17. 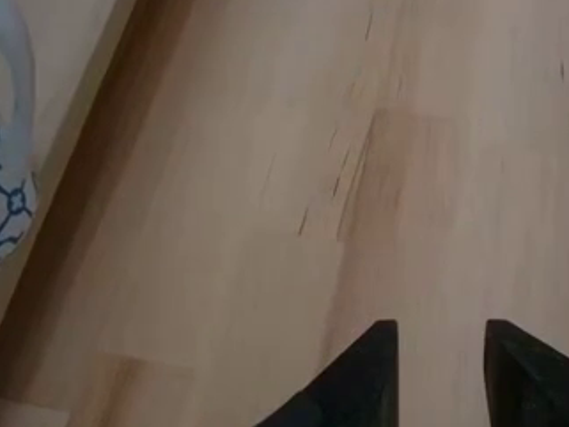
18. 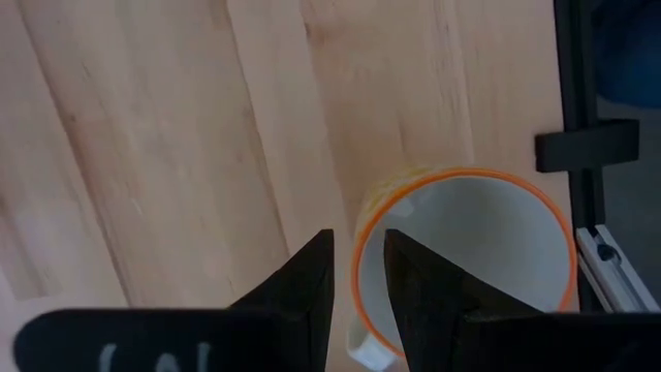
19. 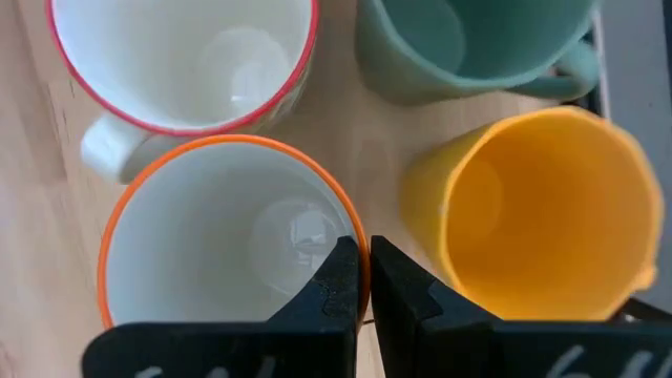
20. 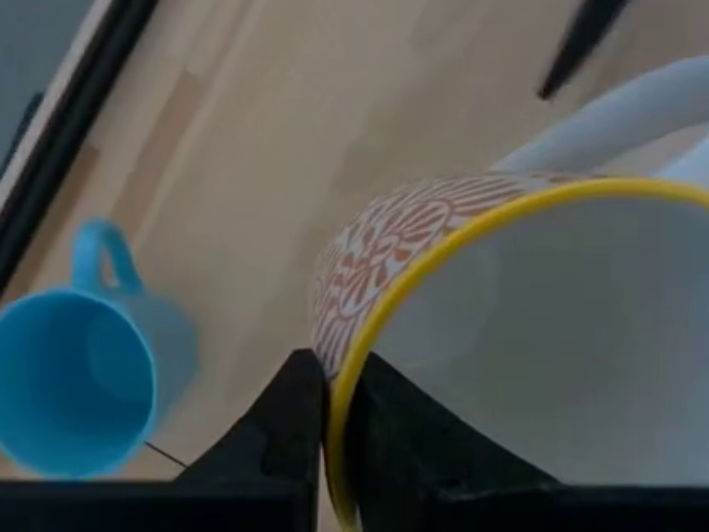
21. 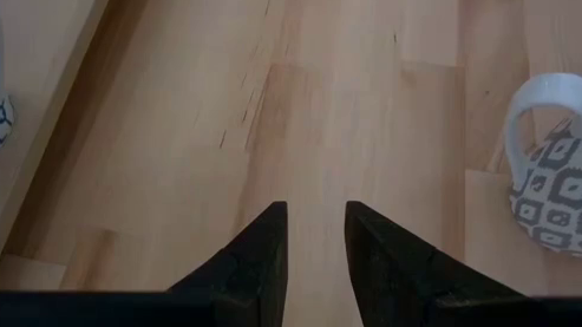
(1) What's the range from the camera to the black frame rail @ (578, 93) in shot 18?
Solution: 214 millimeters
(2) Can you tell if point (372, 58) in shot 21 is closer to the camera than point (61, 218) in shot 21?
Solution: no
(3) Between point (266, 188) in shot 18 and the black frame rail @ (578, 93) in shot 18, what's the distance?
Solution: 216 millimeters
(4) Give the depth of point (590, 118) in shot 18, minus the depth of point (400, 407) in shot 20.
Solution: 135 millimeters
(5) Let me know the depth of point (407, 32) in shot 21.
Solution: 285 millimeters
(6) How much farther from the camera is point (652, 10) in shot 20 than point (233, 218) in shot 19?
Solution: 221 millimeters
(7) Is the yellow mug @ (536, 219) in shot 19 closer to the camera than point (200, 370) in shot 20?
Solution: yes
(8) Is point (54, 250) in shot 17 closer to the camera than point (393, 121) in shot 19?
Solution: no
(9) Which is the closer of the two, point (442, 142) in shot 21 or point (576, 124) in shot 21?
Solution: point (576, 124) in shot 21
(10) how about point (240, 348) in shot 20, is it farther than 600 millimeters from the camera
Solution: no
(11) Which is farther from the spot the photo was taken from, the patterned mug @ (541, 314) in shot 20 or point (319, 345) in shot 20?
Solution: the patterned mug @ (541, 314) in shot 20
